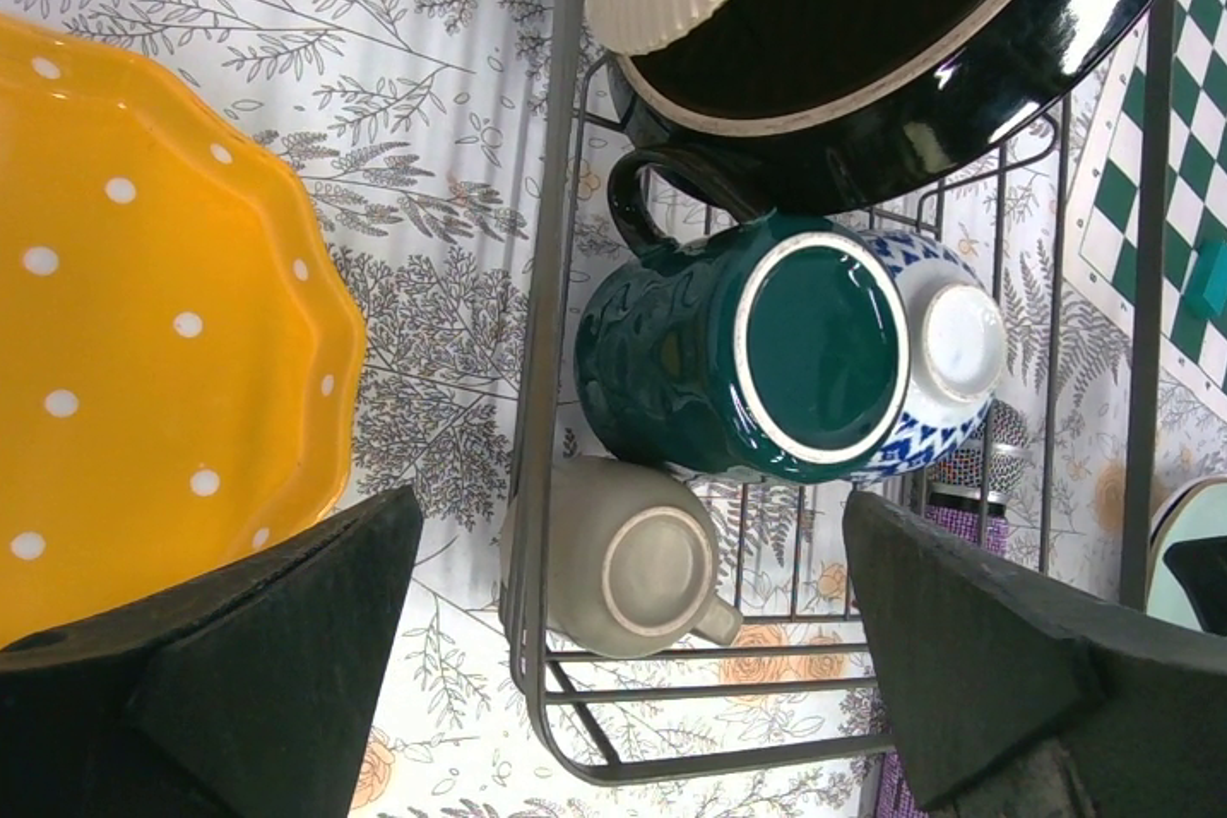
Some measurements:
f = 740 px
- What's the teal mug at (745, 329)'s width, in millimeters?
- Probably around 112 millimeters.
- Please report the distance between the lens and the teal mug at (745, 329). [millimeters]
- Depth: 204 millimeters.
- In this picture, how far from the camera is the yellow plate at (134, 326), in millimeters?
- Close to 224 millimeters.
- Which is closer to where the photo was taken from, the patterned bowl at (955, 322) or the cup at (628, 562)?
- The cup is nearer the lens.
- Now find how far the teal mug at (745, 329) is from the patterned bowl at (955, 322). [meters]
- Around 0.130 meters.
